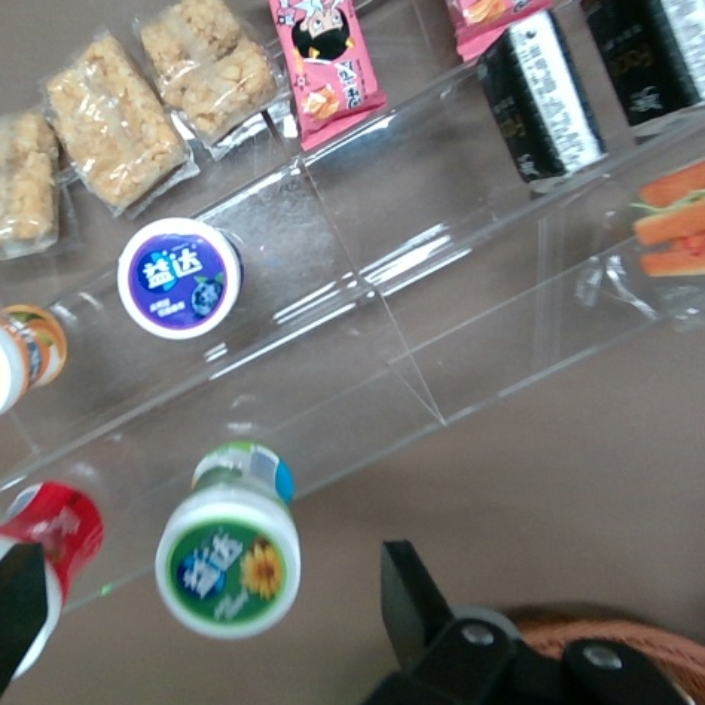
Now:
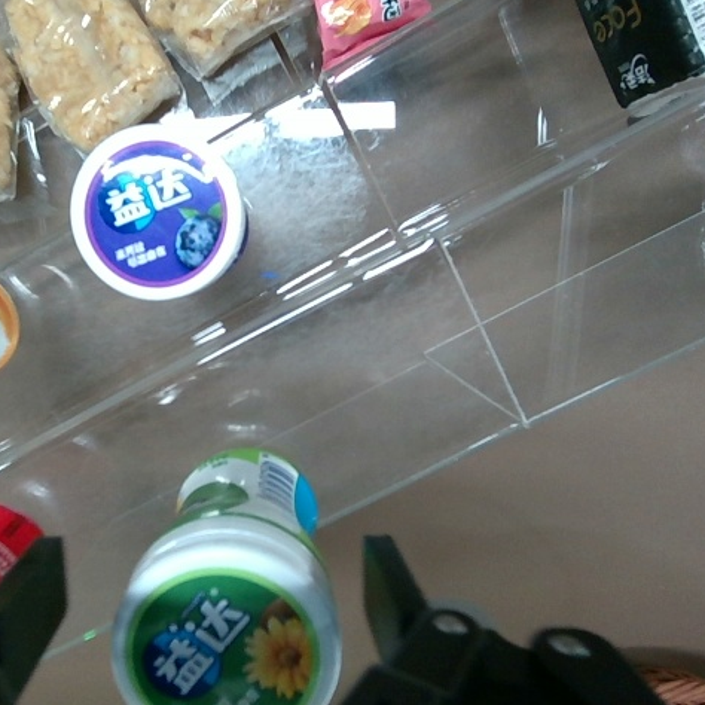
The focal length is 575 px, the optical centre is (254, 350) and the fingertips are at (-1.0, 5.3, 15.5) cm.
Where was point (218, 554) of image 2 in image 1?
[223, 509]
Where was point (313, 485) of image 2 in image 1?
[290, 467]
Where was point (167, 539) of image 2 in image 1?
[190, 499]
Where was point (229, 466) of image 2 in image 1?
[230, 454]
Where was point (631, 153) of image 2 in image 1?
[536, 217]
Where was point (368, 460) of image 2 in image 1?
[331, 449]
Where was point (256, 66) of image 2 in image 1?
[249, 131]
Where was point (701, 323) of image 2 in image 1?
[573, 348]
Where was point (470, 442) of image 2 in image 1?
[404, 436]
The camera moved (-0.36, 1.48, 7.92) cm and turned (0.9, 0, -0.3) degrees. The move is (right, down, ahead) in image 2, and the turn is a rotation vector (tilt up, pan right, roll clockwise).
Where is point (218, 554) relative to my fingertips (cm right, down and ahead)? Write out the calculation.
Same point in image 1: (223, 509)
Lens distortion: small
Corrected for the turn = (223, 509) rotated by (-0.9, 0, 0.3) degrees = (222, 519)
Shift in y = 519 - 554 = -35 px
Pixels from centre = 519 - 350 = 169 px
Depth = (focal length * move down - pixels from centre * move ahead) / shift = (575 * 1.48 - 169 * 7.92) / (-35) = (851 - 1338.48) / (-35) = -487.48 / (-35) = 13.9 cm
Right of the camera = (x - centre x) * depth / focal length = (218 - 254) * 13.9 / 575 = -0.9 cm
Down from the camera = (y - centre y) * depth / focal length = (554 - 350) * 13.9 / 575 = 4.9 cm
From the fingertips = (right, down, depth) - fingertips = (-0.9, 4.9, 13.9) - (-1.0, 5.3, 15.5) = (0.1, -0.4, -1.6) cm
Is that point where the fingertips would close? yes
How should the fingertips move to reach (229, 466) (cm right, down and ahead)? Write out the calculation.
Same point in image 1: (230, 454)
Lens distortion: small
Corrected for the turn = (230, 454) rotated by (-0.9, 0, 0.3) degrees = (229, 463)
Shift in y = 463 - 466 = -3 px, too small to triangulate
Depth ≈ 19.4 cm
Right of the camera = (x - centre x) * depth / focal length = (229 - 254) * 19.4 / 575 = -0.8 cm
Down from the camera = (y - centre y) * depth / focal length = (466 - 350) * 19.4 / 575 = 3.9 cm
From the fingertips = (right, down, depth) - fingertips = (-0.8, 3.9, 19.4) - (-1.0, 5.3, 15.5) = (0.2, -1.4, 3.9) cm
Is that point where the fingertips would close? no
